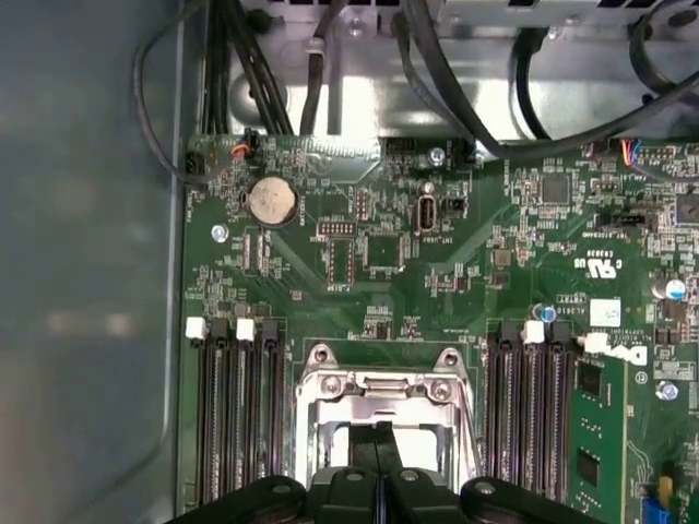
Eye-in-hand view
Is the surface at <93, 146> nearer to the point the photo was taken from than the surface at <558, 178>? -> Yep.
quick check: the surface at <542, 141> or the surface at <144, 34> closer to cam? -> The surface at <144, 34>.
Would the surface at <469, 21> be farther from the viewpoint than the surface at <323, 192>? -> Nope.
